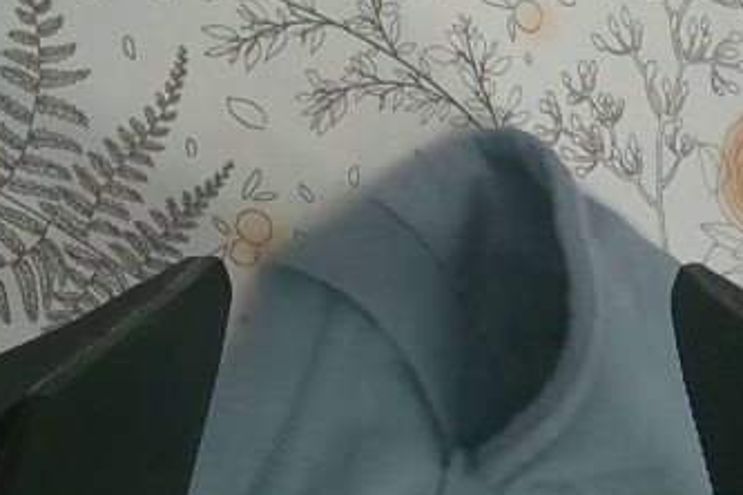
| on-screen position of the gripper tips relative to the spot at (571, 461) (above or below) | above |
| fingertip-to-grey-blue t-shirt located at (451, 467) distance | 86 mm |
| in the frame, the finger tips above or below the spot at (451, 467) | above |
